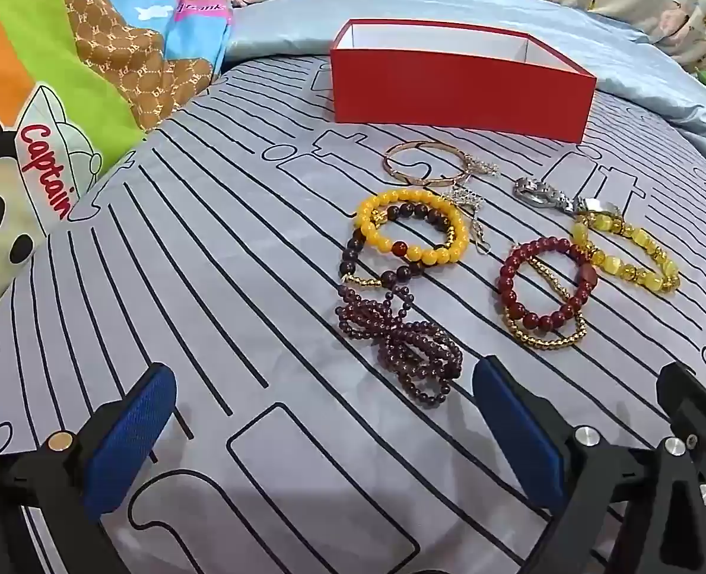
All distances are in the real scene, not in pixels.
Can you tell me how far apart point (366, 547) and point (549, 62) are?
0.43m

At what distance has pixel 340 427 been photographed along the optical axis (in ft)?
0.42

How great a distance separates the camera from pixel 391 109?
0.27 meters

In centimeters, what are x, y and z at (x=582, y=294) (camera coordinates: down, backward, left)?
(0.6, -15.8, -11.6)

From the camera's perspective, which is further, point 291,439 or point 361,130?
point 361,130

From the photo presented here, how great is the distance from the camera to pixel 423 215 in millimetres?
203

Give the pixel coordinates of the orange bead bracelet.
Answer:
(413, 226)

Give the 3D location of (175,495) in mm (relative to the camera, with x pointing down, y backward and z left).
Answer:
(80, -108, 63)

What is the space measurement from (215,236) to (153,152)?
144 millimetres

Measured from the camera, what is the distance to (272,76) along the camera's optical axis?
14.83 inches

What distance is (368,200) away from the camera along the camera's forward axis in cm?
20.1

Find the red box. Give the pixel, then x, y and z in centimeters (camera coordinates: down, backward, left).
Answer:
[461, 92], at (-15.1, -25.1, -8.9)

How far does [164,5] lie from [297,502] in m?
0.65

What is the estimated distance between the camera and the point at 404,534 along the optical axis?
0.10 m

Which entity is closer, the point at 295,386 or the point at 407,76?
the point at 295,386

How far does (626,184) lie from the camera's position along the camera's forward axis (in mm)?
228

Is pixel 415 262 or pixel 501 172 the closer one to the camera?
pixel 415 262

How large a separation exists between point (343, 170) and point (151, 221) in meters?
0.13

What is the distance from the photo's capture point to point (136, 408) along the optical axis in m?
0.09

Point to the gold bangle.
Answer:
(425,164)
